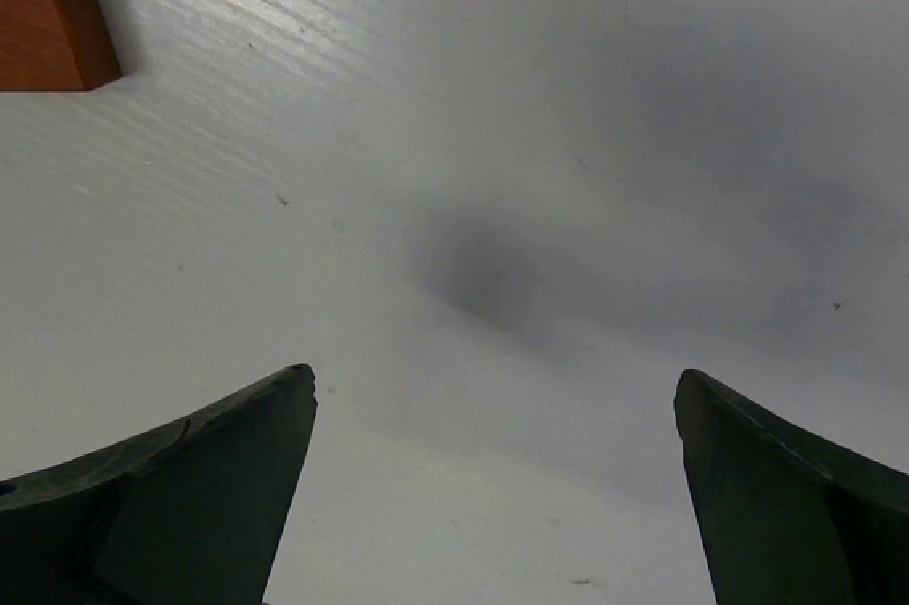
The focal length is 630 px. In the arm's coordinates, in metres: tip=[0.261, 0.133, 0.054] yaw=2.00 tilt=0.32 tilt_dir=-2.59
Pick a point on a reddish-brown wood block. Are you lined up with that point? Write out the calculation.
Reddish-brown wood block: pixel (50, 45)
Going straight down, the gripper lands at: (505, 284)
Error right in the picture ≈ -0.101 m
Error up in the picture ≈ 0.069 m
Picture right, in the arm's axes = (cos(yaw), sin(yaw)) = (cos(2.00), sin(2.00)) = (-0.416, 0.909)
Picture up, in the arm's axes = (-sin(yaw), cos(yaw)) = (-0.909, -0.416)
Move = error right * picture right + error up * picture up = -0.101 * (-0.416, 0.909) + 0.069 * (-0.909, -0.416) = (-0.021, -0.121) m
New position = tip + move = (0.261, 0.133) + (-0.021, -0.121) = (0.240, 0.012) m
Distance to move = sqrt((-0.021)^2 + (-0.121)^2) = 0.123 m
Lined up (within 0.02 m)? 0.123 >= 0.02, so no
